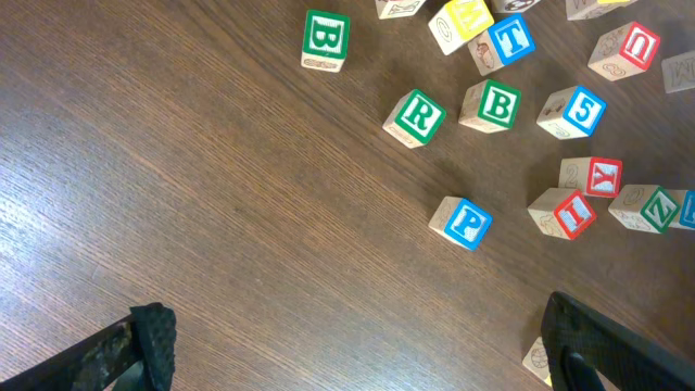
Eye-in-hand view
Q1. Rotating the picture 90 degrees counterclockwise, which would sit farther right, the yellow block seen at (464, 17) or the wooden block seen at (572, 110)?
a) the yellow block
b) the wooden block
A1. b) the wooden block

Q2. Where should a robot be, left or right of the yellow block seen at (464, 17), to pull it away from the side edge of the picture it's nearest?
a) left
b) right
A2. a) left

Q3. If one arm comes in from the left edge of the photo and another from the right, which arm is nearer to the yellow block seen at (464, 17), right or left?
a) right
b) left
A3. a) right

